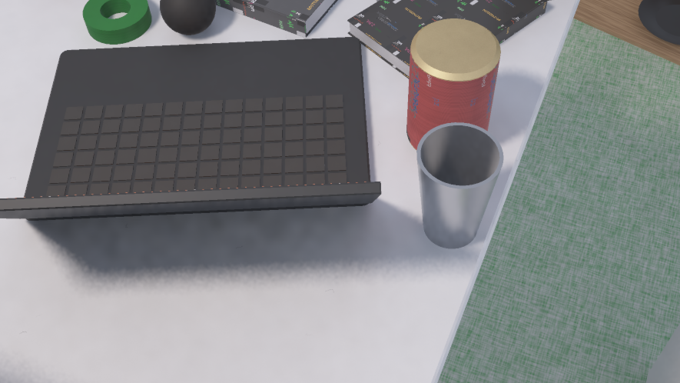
**Between the can at x=451, y=76 and the laptop at x=201, y=131, what's closest to the camera?**
The can sits closer.

**The surface at x=335, y=371 or the surface at x=422, y=20: which one is farther away from the camera?**
The surface at x=422, y=20 lies farther out.

**From where this photo was taken, how far away is the cup at x=456, y=165?**
66.5 centimeters.

**Tell me the distance from the viewpoint to the surface at x=293, y=166.**
The surface at x=293, y=166 sits about 71.9 centimeters away.

**How far into the scene is the surface at x=573, y=40, counting from the camera?**
Around 203.6 centimeters.

